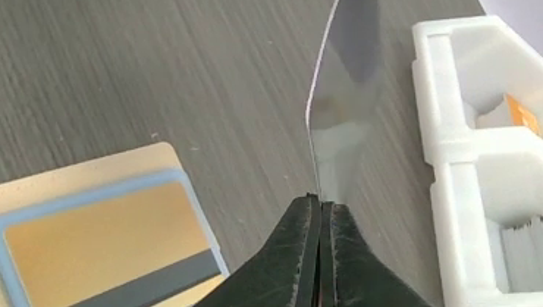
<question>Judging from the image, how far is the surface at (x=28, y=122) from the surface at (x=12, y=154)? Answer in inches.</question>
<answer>Close to 0.7 inches.</answer>
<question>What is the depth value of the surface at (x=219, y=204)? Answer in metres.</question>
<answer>0.324 metres from the camera.</answer>
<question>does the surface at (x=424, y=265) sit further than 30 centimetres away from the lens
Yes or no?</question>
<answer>Yes.</answer>
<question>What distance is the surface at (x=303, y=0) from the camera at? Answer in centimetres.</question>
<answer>It's about 46.2 centimetres away.</answer>
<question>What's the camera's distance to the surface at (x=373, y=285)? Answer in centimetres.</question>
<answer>I'd estimate 9.1 centimetres.</answer>
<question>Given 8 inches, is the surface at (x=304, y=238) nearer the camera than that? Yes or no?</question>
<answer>Yes.</answer>
